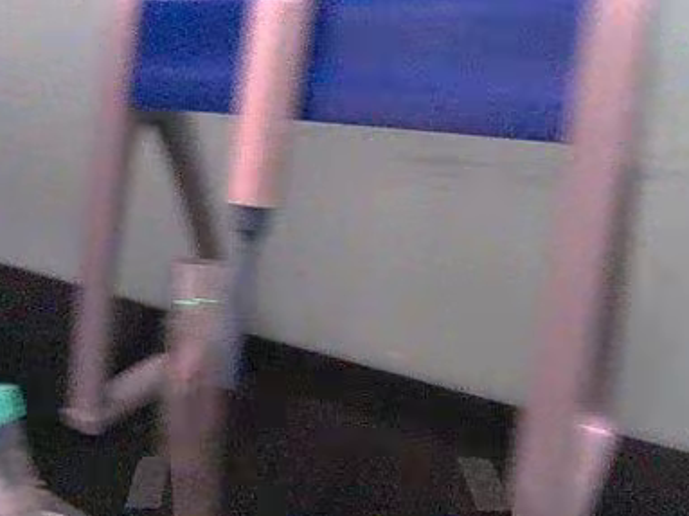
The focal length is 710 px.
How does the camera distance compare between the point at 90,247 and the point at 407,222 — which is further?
the point at 407,222

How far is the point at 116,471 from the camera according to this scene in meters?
0.406

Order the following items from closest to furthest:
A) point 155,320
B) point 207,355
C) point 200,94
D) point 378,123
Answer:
point 207,355, point 378,123, point 200,94, point 155,320

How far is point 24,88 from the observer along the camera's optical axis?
25.22 inches

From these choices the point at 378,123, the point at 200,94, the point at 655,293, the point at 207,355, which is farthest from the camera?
the point at 655,293

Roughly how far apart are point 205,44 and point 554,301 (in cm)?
23.0

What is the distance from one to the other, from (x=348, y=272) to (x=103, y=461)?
216 millimetres

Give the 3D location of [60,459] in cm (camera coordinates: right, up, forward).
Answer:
(-17.2, -12.2, 41.5)

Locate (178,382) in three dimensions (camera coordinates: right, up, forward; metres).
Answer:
(-0.051, -0.038, 0.214)

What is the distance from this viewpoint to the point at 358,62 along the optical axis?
34.4 centimetres

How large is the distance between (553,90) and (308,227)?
260mm

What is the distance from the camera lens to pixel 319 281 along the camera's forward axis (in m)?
0.540

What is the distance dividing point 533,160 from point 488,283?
0.086 meters

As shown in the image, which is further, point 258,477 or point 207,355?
point 258,477

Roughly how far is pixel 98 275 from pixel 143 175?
20.5 cm

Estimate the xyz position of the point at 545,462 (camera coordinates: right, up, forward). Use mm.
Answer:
(85, -88, 310)

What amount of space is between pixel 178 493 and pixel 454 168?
304 millimetres

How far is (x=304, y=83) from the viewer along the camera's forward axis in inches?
14.06

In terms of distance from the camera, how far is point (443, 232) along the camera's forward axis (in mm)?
483

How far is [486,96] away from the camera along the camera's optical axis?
316 millimetres

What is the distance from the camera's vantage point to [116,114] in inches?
16.14

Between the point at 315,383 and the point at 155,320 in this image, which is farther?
the point at 155,320

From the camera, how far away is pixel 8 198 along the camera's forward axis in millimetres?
701
